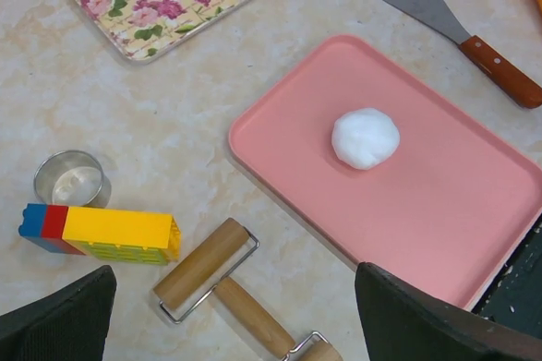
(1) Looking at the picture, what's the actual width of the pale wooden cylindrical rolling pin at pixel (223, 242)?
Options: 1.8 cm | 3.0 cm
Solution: 3.0 cm
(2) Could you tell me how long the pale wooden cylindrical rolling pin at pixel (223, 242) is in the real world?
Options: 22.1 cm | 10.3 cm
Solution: 10.3 cm
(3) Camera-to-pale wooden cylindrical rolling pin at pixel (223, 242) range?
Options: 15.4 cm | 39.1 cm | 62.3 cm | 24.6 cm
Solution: 39.1 cm
